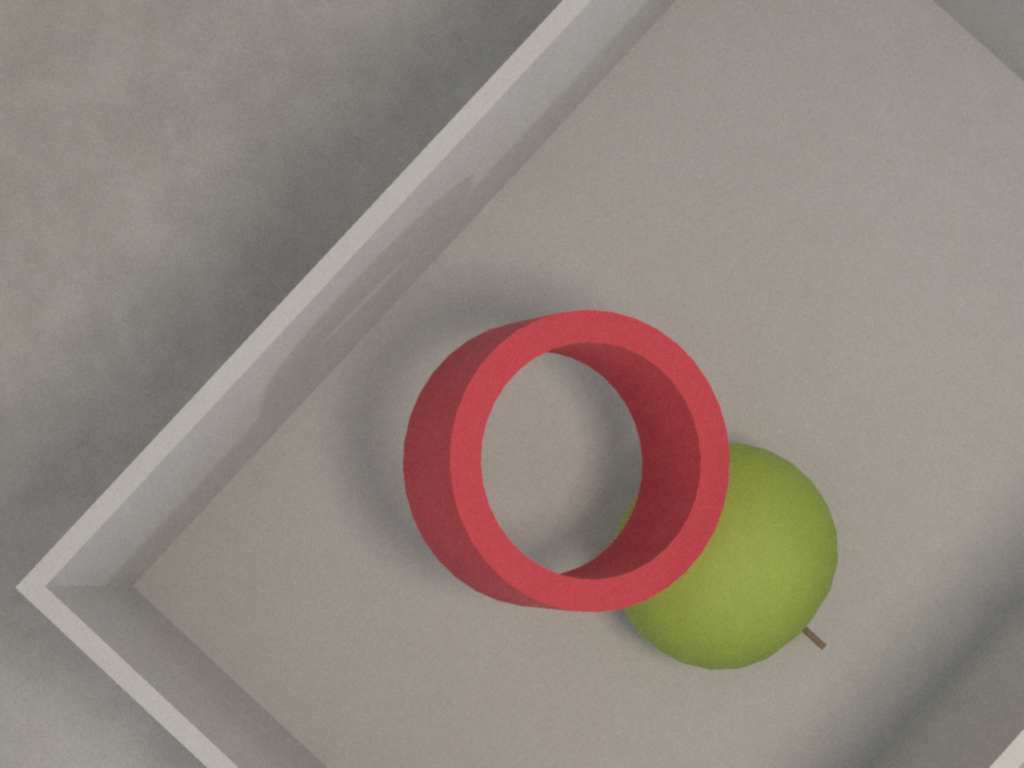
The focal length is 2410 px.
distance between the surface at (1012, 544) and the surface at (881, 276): 11 centimeters
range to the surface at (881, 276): 91 centimeters
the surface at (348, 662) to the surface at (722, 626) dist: 15 centimeters
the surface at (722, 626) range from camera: 82 centimeters
